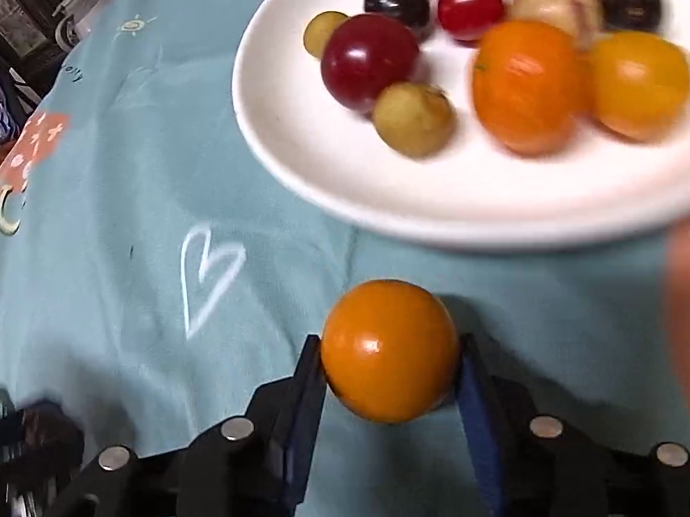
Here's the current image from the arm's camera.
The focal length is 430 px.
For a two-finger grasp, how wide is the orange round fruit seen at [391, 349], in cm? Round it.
around 4 centimetres
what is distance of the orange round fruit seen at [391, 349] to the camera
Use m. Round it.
around 0.10 metres
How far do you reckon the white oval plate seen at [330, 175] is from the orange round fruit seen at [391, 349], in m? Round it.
around 0.08 metres
